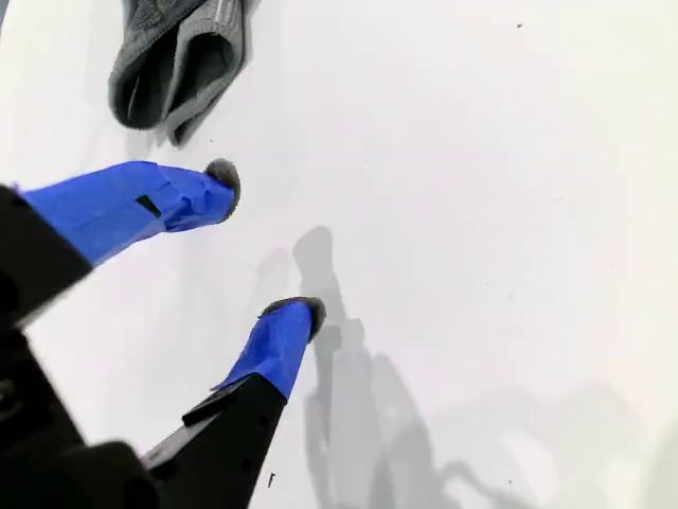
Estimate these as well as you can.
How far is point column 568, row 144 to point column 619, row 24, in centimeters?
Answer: about 2.9 centimeters
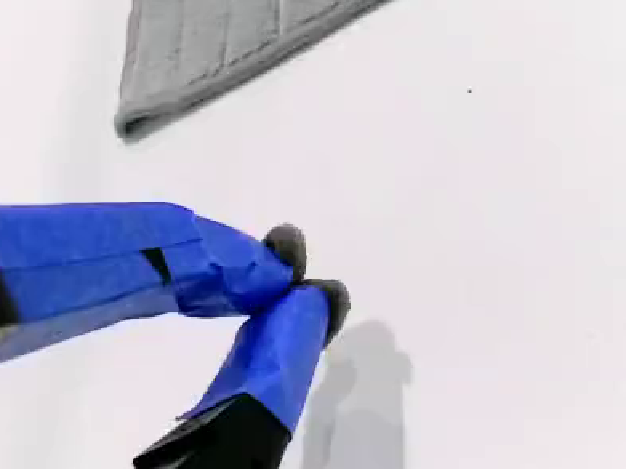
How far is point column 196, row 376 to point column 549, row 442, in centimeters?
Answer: about 9.9 centimeters
